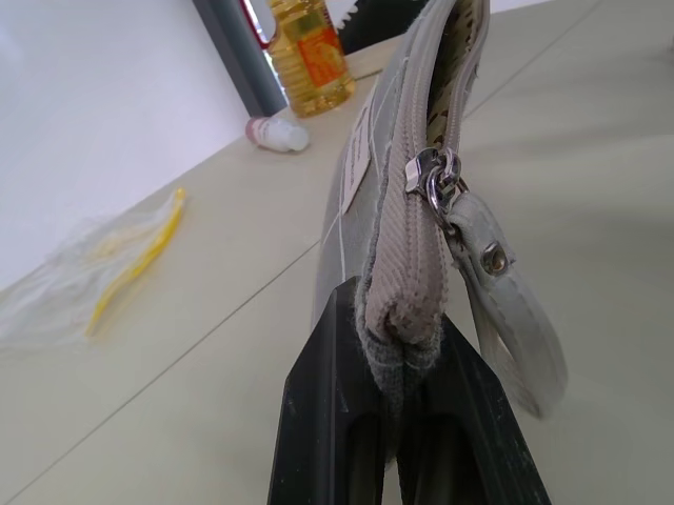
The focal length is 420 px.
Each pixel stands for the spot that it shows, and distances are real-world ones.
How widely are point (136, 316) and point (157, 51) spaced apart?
67.5cm

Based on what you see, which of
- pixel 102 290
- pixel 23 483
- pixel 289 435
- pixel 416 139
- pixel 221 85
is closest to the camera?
pixel 289 435

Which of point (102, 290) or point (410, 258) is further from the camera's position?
point (102, 290)

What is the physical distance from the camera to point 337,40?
53.6cm

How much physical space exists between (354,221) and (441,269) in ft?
0.201

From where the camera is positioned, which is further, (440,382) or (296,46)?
(296,46)

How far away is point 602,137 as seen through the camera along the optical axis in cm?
26.2

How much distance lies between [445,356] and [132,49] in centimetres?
90.3

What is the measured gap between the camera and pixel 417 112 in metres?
0.090

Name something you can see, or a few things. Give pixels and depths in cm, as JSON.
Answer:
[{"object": "loop strap", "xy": [517, 317], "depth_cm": 7.9}]

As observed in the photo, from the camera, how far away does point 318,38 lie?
1.679 feet

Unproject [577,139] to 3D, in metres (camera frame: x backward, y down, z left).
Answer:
(-0.273, -0.076, -0.159)

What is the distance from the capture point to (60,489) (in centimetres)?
20.8

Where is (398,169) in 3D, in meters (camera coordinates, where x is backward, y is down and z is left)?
(-0.081, -0.016, -0.012)

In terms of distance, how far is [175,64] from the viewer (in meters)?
0.818

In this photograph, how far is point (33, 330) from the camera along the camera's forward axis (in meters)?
0.367

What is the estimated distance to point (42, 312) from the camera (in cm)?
38.7
